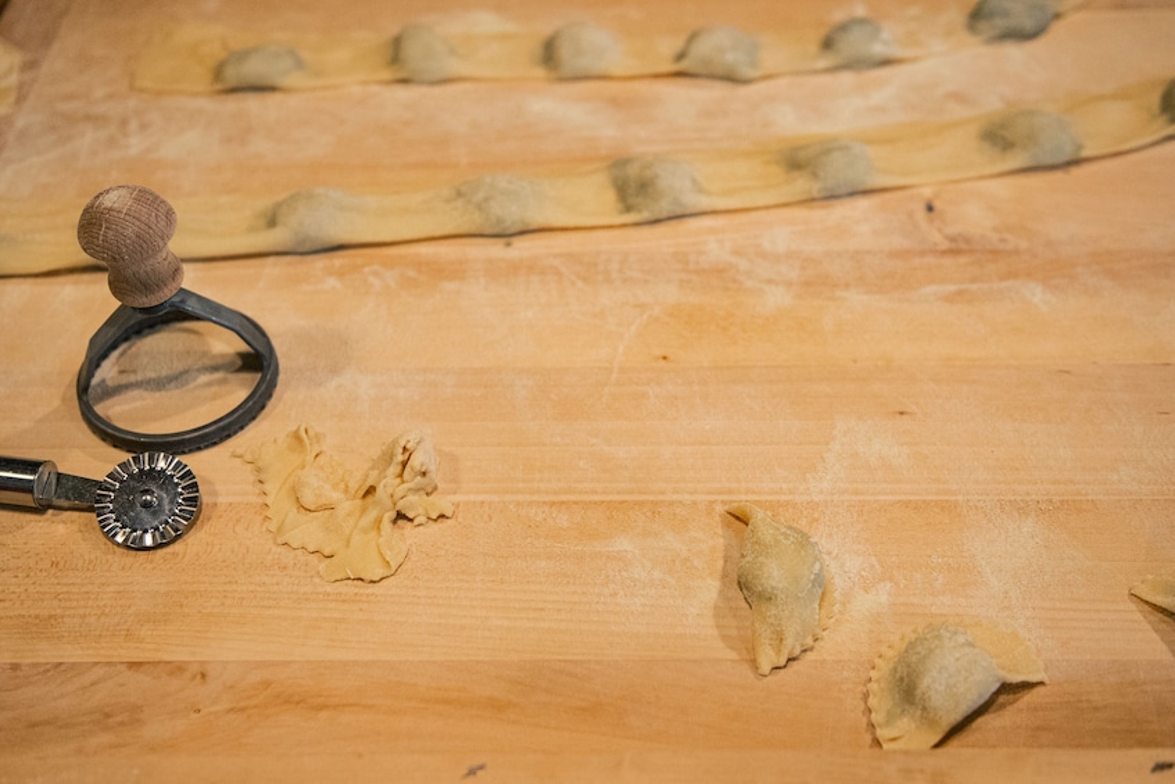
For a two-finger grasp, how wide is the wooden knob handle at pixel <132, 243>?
3.1 cm
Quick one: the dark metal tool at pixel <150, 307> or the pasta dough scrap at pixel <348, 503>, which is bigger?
the dark metal tool
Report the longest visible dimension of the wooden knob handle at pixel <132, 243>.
4.4 cm
